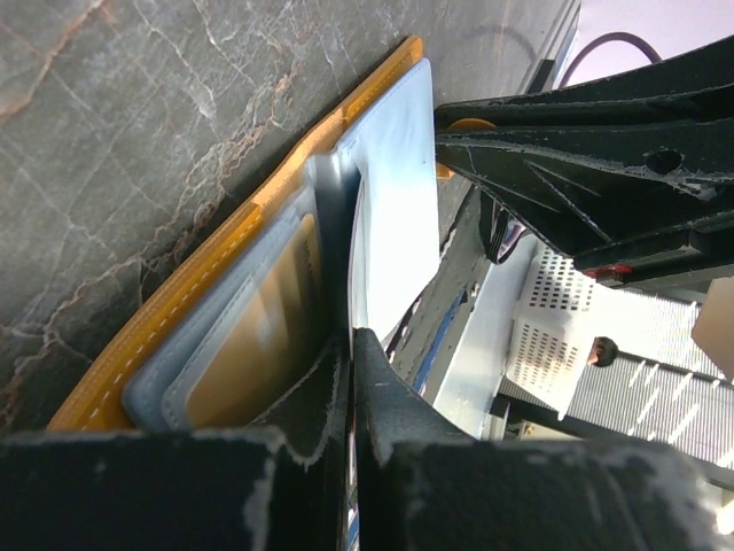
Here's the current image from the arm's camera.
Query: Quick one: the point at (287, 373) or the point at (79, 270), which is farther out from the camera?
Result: I think the point at (287, 373).
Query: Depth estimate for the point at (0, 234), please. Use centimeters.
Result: That's 6.4 cm.
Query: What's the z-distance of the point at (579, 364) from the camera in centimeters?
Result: The depth is 68.4 cm.
